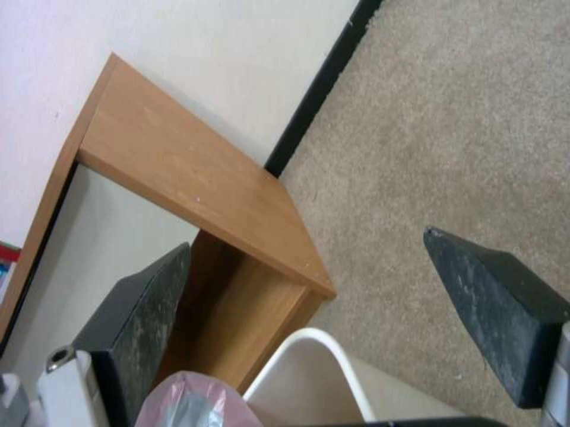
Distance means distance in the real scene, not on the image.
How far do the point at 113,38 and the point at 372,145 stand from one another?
54.1 cm

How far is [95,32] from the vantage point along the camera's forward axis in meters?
0.548

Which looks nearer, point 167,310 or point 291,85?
point 167,310

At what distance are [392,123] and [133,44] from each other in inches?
20.98

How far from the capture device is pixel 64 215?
0.322 m

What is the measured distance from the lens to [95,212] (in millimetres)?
333

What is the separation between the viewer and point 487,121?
440 millimetres

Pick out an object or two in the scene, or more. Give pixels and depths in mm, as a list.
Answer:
- table [196, 178]: 443 mm

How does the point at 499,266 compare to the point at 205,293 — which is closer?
the point at 499,266

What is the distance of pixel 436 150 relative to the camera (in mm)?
492

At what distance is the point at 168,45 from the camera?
0.599 metres

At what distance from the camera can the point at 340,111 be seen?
0.714 metres

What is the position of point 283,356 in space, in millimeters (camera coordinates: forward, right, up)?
(224, -2, -82)

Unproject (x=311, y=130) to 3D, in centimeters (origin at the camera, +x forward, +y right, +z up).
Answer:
(77.7, 6.9, 17.0)

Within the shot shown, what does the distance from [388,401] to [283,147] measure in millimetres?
657

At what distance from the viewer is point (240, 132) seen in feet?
2.399

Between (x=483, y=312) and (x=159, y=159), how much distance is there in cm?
40.0
